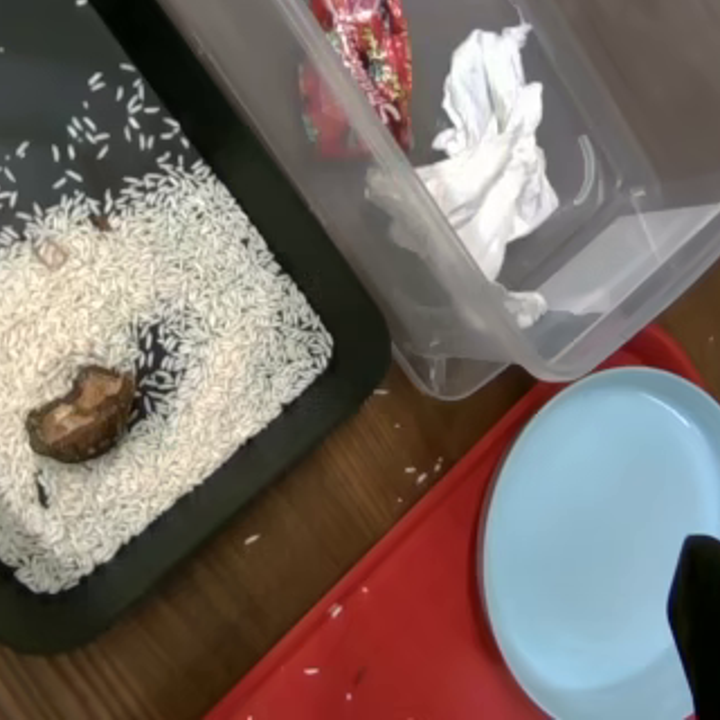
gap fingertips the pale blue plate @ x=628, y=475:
34.7 cm
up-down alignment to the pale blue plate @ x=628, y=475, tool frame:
down 17.9 cm
